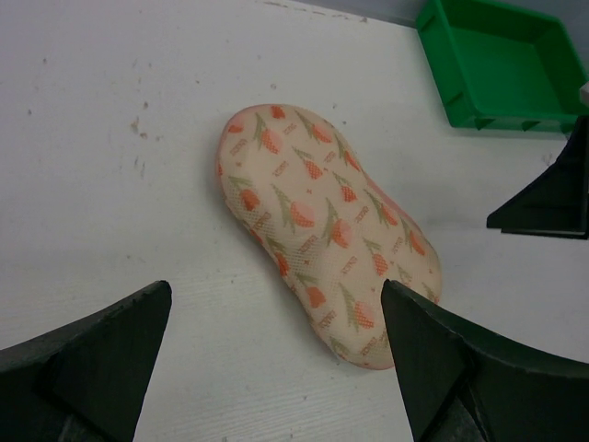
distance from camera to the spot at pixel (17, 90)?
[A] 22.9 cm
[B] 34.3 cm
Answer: [B] 34.3 cm
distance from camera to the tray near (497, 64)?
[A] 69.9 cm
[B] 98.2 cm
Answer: [A] 69.9 cm
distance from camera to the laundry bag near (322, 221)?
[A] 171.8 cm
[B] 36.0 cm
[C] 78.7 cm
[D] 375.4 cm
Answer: [B] 36.0 cm
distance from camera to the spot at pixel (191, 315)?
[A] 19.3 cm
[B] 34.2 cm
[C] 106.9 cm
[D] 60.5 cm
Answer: [B] 34.2 cm
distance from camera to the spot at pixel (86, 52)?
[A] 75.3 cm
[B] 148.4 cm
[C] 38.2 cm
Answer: [C] 38.2 cm
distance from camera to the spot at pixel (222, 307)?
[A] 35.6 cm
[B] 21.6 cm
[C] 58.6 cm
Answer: [A] 35.6 cm
